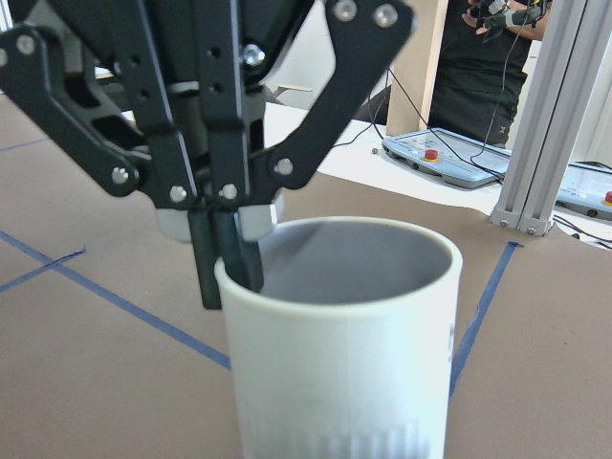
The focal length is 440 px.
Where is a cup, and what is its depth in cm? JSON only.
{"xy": [340, 348], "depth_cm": 11.8}
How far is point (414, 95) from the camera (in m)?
1.196
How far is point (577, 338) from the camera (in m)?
0.403
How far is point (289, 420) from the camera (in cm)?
13.0
